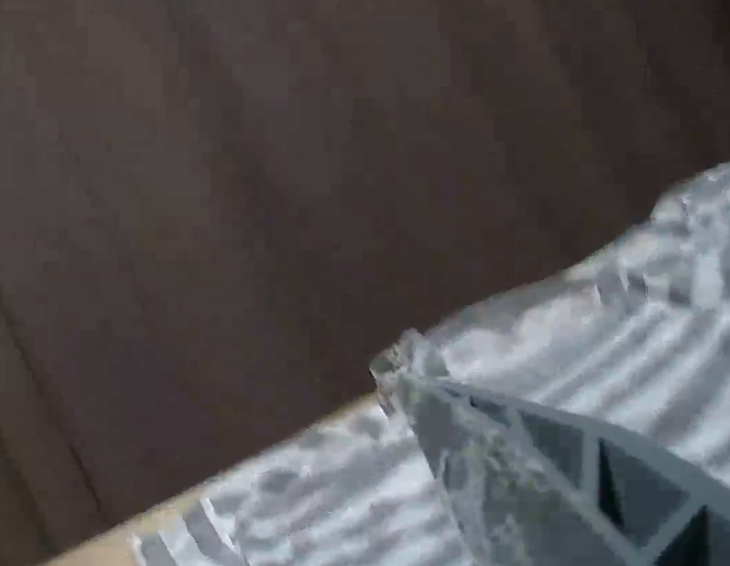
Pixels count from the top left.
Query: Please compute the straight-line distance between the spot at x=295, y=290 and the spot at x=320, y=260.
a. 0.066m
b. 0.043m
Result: a
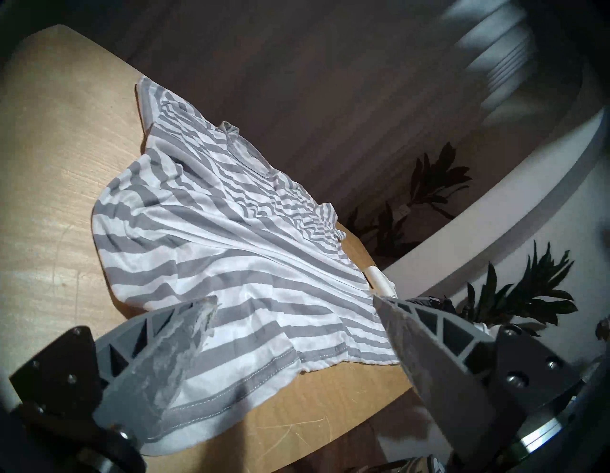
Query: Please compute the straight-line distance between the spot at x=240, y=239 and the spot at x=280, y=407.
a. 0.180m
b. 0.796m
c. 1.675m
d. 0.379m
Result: a
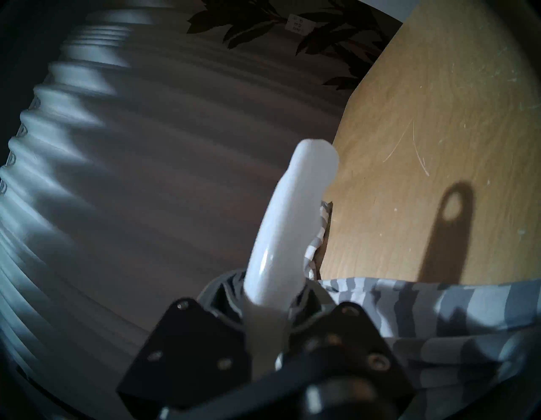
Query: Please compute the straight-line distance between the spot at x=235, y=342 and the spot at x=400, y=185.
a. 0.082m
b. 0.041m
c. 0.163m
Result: c
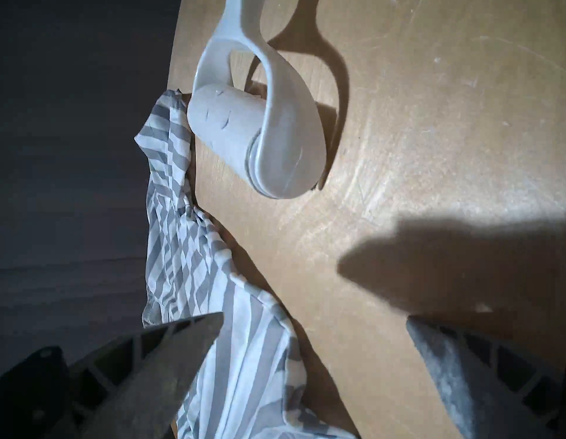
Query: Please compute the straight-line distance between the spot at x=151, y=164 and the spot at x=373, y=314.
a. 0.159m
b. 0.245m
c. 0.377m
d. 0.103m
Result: c
